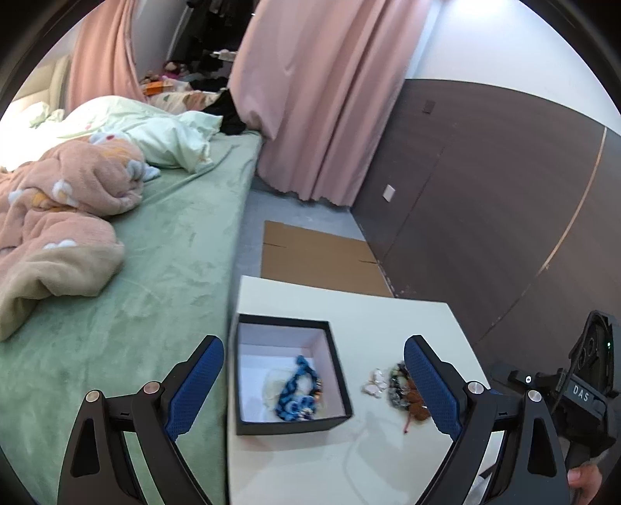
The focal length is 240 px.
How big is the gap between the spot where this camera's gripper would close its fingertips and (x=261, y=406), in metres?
0.144

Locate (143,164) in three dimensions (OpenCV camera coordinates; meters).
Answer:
(-0.366, -0.228, 0.384)

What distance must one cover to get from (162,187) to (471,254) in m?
1.013

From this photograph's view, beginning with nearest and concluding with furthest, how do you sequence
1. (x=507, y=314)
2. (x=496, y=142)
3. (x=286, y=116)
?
(x=507, y=314)
(x=496, y=142)
(x=286, y=116)

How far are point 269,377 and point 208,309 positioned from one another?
0.398 feet

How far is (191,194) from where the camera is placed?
0.500m

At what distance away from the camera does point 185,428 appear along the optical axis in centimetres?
6.2

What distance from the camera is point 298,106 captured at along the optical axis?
1.221 metres

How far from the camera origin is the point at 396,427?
23.7 cm

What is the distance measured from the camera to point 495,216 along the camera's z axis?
652mm

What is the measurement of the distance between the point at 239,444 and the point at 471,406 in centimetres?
20.9

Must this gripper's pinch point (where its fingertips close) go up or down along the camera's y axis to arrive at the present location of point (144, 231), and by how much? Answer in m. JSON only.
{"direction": "up", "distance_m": 0.105}

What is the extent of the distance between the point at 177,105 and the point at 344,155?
120.2 cm

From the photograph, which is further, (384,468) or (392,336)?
(392,336)

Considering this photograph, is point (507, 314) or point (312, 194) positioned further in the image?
point (312, 194)

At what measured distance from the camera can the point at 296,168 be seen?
152.6 centimetres

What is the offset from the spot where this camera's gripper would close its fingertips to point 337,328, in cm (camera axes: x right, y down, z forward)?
(3.6, 4.9, 20.7)

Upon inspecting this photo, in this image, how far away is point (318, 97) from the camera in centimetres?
118.9

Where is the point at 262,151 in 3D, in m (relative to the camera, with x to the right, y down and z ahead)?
(-0.329, -0.777, 1.409)

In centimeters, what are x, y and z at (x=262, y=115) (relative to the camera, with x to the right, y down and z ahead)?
(-28.6, -88.6, 114.6)

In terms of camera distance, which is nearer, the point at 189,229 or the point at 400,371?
the point at 400,371

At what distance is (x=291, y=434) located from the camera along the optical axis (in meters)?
0.203

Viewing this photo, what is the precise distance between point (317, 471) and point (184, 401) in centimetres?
19.6

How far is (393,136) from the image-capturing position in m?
1.328

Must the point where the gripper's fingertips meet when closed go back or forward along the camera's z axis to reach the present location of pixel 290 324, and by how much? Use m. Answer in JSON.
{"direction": "forward", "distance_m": 0.124}

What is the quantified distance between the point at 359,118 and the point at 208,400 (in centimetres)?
161.9

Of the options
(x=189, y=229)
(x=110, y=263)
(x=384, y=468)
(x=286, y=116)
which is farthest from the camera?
(x=286, y=116)
